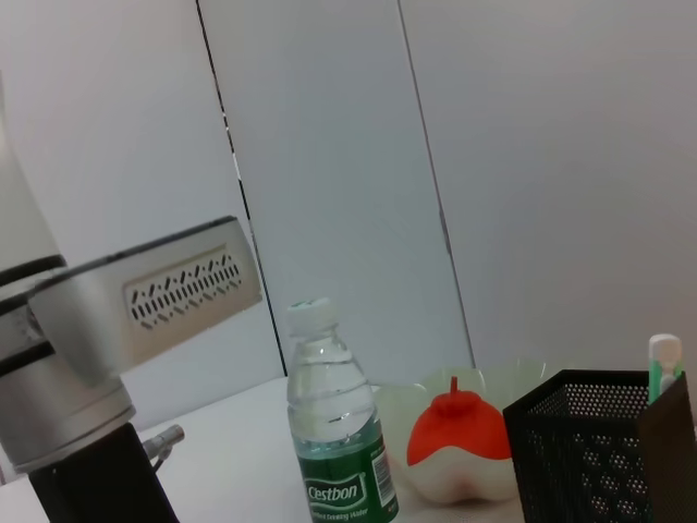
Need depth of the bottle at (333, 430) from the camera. 16.6 in
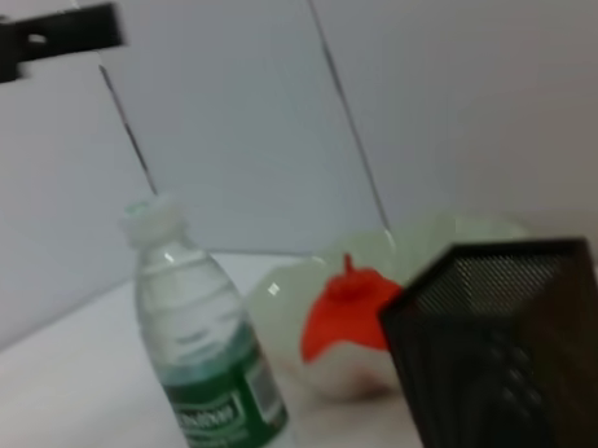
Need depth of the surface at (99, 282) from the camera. 38.3 in
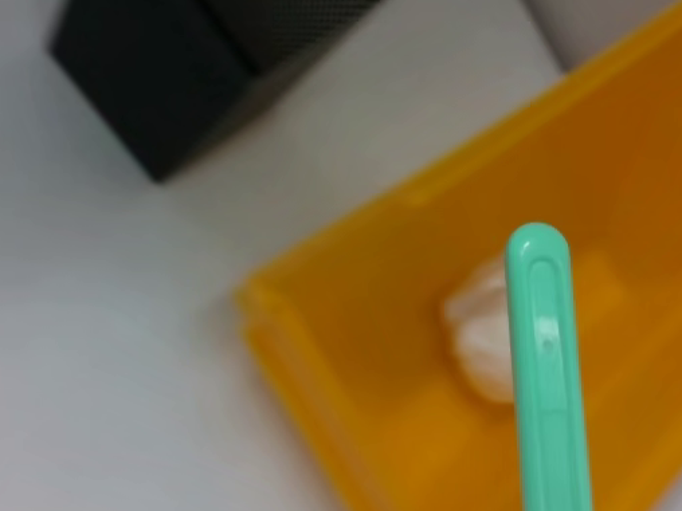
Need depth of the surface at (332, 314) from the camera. 14.8 in
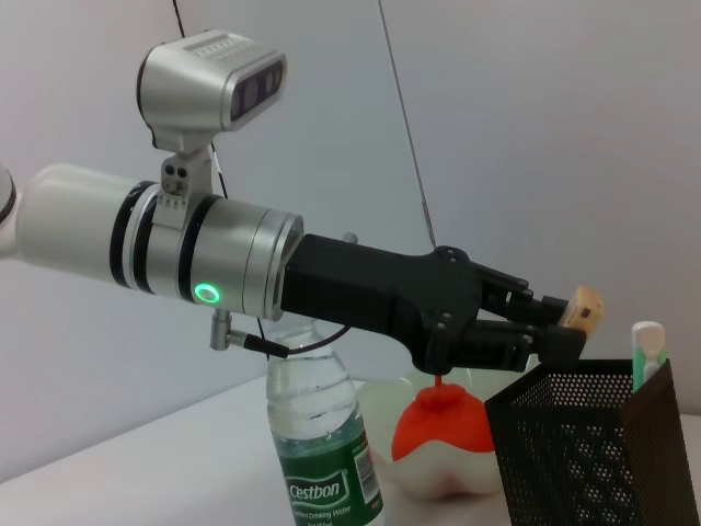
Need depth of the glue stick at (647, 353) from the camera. 13.5 in
